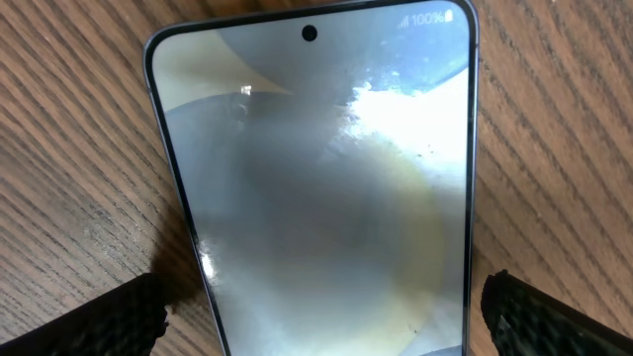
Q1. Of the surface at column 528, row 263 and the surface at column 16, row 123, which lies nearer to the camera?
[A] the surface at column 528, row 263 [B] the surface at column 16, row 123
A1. B

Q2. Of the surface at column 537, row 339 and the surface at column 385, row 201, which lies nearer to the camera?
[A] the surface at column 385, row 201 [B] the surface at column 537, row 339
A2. B

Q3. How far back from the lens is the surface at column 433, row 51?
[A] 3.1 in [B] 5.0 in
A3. A

